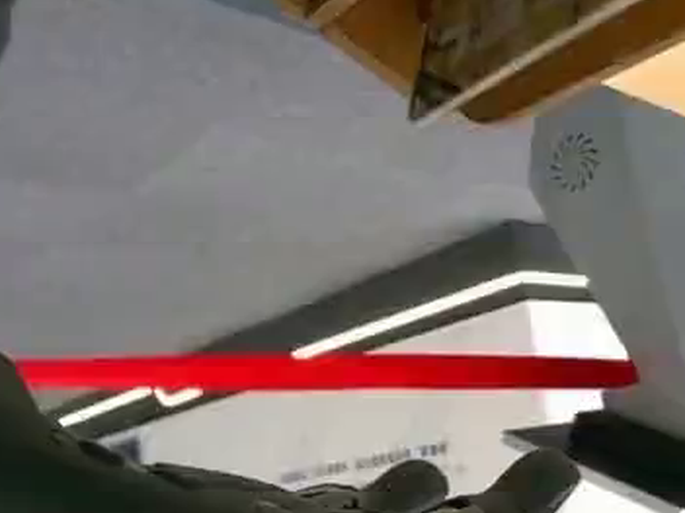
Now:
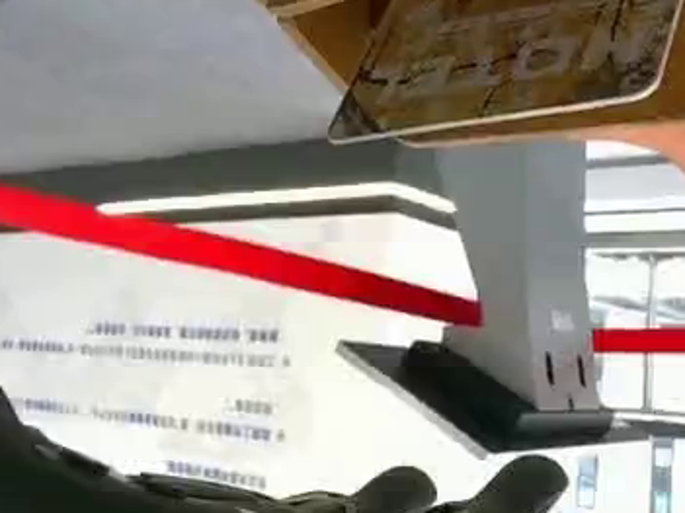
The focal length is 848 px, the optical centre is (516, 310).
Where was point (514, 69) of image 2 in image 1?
out of view
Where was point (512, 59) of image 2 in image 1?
out of view
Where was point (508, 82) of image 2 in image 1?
out of view
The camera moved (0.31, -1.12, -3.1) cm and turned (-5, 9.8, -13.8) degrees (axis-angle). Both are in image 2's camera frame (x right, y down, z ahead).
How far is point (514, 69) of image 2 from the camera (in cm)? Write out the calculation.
Match in image 1: out of view, so can't triangulate
Depth ≈ 11.9 cm
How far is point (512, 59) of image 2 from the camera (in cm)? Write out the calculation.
Match in image 1: out of view, so can't triangulate
Depth ≈ 12.1 cm
